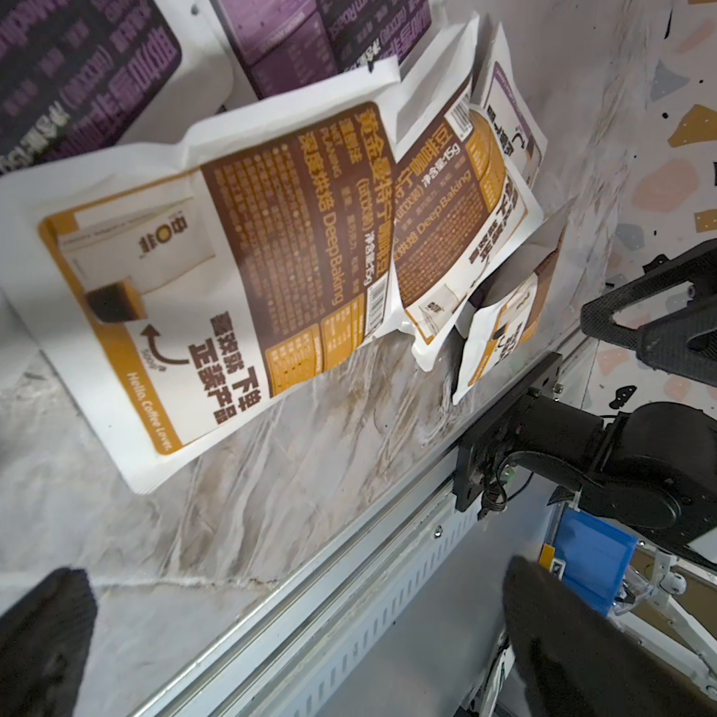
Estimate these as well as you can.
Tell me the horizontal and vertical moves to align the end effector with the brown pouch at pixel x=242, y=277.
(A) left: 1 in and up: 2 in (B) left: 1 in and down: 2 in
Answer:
(A)
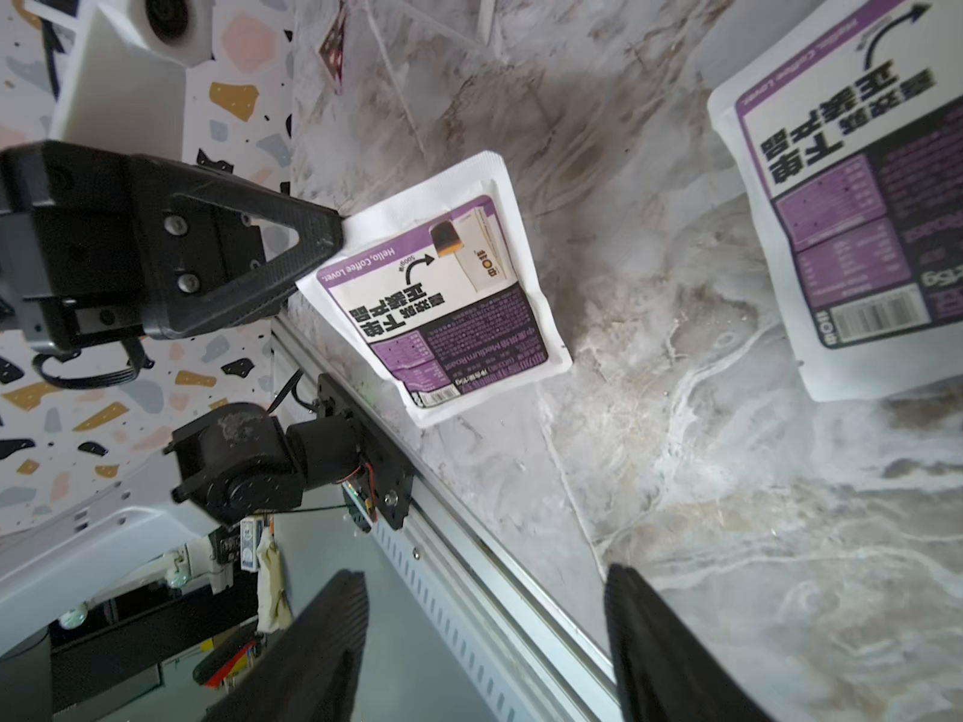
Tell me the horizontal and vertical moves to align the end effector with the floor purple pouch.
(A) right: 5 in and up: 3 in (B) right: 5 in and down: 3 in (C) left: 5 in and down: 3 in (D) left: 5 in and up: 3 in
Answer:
(A)
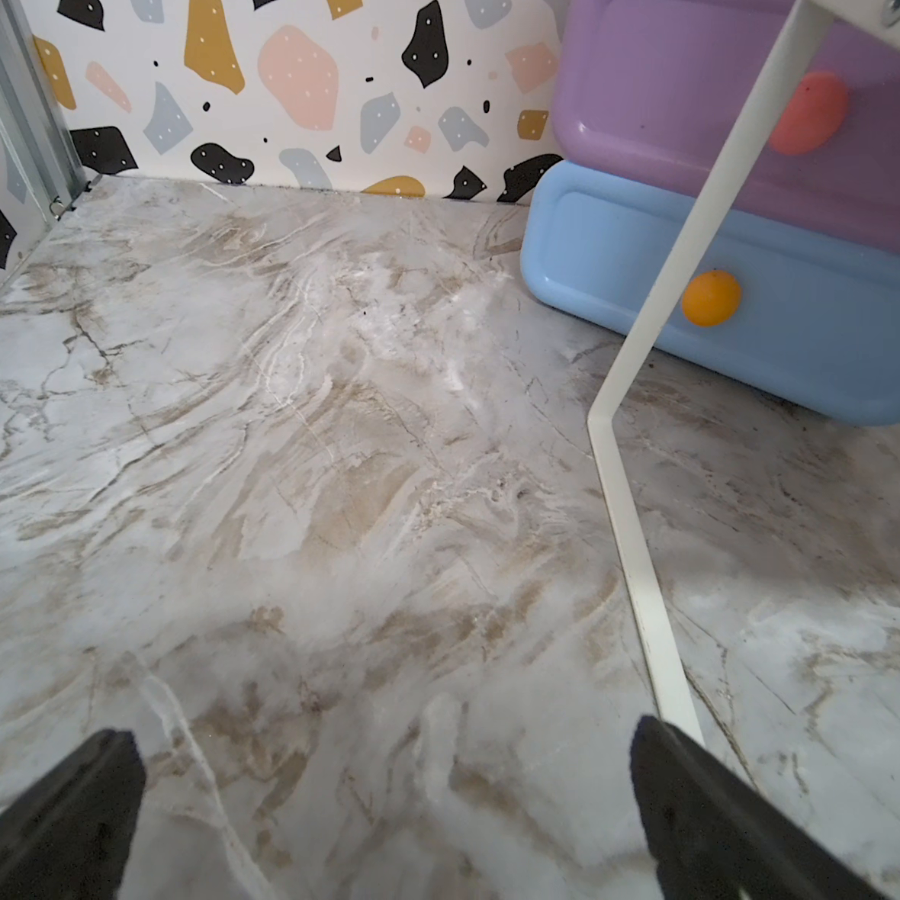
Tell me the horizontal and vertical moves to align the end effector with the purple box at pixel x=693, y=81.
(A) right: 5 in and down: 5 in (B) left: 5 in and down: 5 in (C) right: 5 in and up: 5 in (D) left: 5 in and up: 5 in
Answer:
(C)
